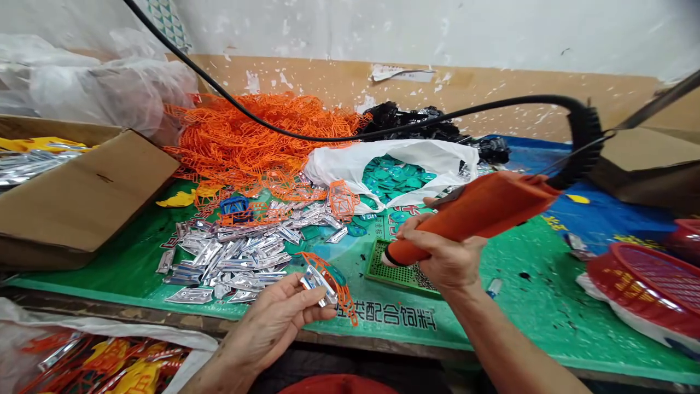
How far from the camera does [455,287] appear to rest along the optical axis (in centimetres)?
17.2

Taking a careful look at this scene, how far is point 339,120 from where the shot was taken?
51.9 centimetres

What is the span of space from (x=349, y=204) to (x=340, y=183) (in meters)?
0.071

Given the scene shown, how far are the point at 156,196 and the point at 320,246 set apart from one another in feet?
1.369

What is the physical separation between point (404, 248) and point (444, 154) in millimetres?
388

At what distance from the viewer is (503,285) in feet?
0.973

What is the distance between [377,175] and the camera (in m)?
0.499

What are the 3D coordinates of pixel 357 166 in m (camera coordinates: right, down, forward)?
(0.037, -0.104, 0.414)

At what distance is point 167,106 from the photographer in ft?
1.428

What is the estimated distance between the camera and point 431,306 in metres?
0.268

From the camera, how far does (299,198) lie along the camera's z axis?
0.432m

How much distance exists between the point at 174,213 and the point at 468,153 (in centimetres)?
71.7

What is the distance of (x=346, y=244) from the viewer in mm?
353

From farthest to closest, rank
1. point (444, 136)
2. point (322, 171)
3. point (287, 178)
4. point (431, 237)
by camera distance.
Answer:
point (444, 136) > point (287, 178) > point (322, 171) > point (431, 237)

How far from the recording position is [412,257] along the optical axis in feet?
0.745

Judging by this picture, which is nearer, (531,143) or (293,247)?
(293,247)

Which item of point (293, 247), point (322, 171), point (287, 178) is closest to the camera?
point (293, 247)

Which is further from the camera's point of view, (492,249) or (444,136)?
(444,136)

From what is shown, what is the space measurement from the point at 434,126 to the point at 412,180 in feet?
1.104

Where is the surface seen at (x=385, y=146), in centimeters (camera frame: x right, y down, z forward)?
(10.6, -17.1, 42.5)

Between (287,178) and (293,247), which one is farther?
(287,178)

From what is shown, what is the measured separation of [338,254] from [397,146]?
0.358m

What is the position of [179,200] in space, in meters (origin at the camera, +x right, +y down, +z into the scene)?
(-0.394, 0.003, 0.419)
